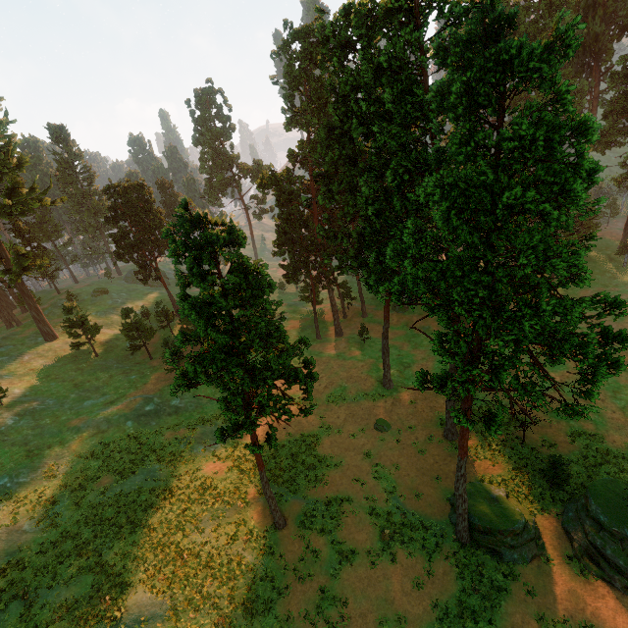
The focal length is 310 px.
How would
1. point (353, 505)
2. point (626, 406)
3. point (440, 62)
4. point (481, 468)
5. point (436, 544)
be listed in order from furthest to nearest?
point (626, 406)
point (481, 468)
point (353, 505)
point (436, 544)
point (440, 62)

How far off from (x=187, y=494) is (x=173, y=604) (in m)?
7.84

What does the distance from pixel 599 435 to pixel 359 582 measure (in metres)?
25.0

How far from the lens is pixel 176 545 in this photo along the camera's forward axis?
23156mm

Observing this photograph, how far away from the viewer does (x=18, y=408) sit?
34.1 metres

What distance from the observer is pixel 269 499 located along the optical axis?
77.0 feet

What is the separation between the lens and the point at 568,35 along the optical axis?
9.27 m

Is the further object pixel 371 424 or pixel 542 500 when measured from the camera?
pixel 371 424

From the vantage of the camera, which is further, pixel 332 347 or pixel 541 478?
pixel 332 347

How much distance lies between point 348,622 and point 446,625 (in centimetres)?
588

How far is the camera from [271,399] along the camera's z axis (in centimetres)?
1822

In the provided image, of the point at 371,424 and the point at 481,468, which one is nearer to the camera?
the point at 481,468

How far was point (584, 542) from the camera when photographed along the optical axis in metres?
21.0

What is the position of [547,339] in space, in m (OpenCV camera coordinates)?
(10.24, 1.10, 13.80)

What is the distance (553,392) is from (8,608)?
1887 inches

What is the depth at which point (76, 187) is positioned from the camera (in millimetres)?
66250

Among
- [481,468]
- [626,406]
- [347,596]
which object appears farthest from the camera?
[626,406]

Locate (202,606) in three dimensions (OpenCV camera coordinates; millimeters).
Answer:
(-7083, 18627, 19969)

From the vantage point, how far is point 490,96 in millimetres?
11305

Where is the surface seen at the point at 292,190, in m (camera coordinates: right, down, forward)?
(-2.89, -16.85, 42.97)

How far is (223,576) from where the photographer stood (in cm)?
2162

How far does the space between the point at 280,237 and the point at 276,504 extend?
32.4 meters

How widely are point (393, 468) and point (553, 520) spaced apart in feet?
39.0
